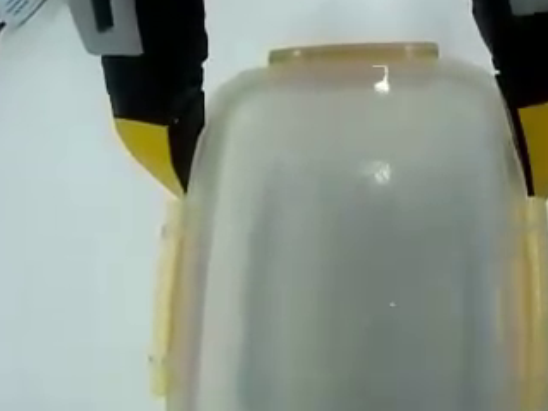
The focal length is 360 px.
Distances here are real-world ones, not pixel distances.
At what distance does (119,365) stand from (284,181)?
0.478 ft

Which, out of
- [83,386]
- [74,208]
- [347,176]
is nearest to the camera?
[347,176]

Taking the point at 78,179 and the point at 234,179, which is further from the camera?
the point at 78,179

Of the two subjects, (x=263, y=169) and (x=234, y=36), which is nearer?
(x=263, y=169)

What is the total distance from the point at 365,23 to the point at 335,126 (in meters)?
0.13

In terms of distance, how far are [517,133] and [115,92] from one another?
11.1 cm

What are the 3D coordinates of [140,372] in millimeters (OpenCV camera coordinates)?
(-81, 88, 182)

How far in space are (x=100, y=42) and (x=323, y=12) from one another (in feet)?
0.65

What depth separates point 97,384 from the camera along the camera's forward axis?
0.19m

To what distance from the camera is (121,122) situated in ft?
0.35

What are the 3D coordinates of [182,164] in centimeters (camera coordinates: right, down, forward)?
(-3.0, -1.4, 11.7)

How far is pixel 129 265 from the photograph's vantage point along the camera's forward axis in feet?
0.68

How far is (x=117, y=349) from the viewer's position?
0.628 ft

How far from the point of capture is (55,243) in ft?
0.79

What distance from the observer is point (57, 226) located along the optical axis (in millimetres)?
247

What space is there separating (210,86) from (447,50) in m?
0.16

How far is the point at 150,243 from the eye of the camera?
0.683 feet

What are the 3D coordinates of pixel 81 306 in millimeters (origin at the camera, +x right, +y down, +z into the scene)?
(-132, 59, 212)

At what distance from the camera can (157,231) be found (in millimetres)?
209

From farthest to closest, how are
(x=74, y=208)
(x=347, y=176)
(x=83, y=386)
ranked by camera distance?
(x=74, y=208) → (x=83, y=386) → (x=347, y=176)

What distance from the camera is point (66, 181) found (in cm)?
26.2

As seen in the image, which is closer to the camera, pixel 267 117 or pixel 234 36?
pixel 267 117

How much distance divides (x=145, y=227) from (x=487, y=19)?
0.20m
